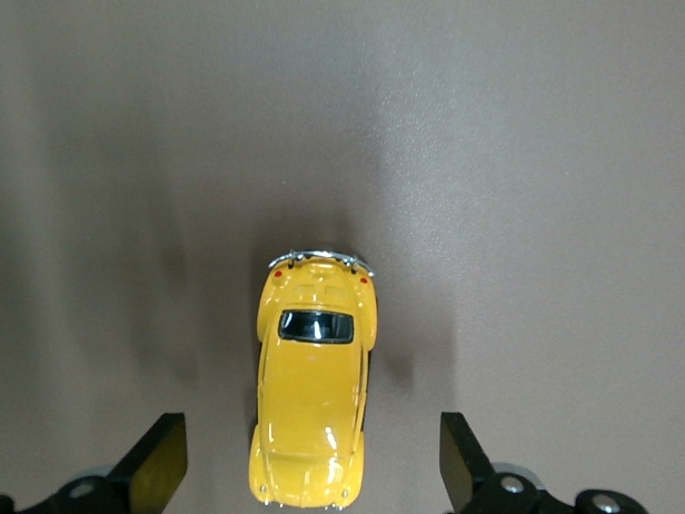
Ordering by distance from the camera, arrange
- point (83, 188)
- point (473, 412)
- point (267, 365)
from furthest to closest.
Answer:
1. point (473, 412)
2. point (83, 188)
3. point (267, 365)

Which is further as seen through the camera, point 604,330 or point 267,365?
point 604,330

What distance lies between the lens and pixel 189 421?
0.610 feet

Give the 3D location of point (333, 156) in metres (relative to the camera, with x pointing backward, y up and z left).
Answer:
(-0.165, 0.038, 0.004)

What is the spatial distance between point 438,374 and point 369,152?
9.7 cm

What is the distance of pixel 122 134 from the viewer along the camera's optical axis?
16.2cm

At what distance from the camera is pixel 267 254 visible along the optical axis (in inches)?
6.80

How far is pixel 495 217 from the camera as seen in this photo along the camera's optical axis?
171mm

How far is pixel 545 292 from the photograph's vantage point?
17.7 cm

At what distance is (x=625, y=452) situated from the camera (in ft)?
0.63

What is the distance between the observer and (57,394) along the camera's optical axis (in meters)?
0.18

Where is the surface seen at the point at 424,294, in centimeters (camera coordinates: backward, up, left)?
(-17.7, -1.5, -3.3)

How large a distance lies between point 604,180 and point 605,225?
18mm

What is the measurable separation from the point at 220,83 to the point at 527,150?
119mm

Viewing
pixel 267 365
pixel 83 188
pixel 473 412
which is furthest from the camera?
pixel 473 412

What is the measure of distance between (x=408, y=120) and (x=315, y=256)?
62 mm

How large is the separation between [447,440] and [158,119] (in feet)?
0.50

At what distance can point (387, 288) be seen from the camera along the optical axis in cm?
17.6

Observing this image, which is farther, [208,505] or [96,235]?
[208,505]

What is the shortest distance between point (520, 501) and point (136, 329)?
15.1 centimetres

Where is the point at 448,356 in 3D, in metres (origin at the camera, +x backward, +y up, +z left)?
(-0.182, -0.042, -0.045)

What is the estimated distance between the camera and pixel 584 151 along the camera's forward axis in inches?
6.55

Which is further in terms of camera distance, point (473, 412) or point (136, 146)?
point (473, 412)
